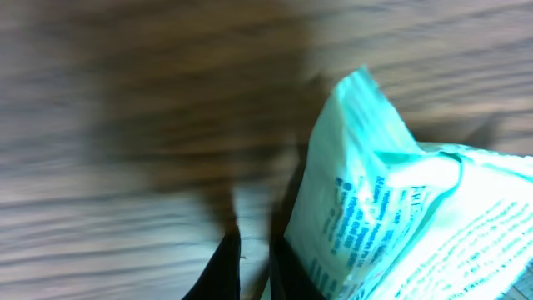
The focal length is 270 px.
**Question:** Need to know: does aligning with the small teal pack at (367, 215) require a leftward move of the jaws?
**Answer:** no

